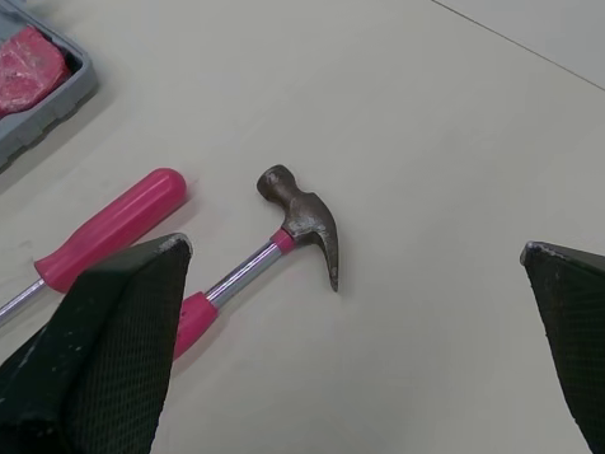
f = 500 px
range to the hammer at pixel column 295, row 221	25.7 centimeters
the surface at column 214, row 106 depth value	31.0 centimeters
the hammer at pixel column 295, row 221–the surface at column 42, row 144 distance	16.8 centimeters
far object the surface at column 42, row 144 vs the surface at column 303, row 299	the surface at column 42, row 144
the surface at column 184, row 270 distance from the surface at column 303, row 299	15.6 centimeters
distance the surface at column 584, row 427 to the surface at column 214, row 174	23.7 centimeters
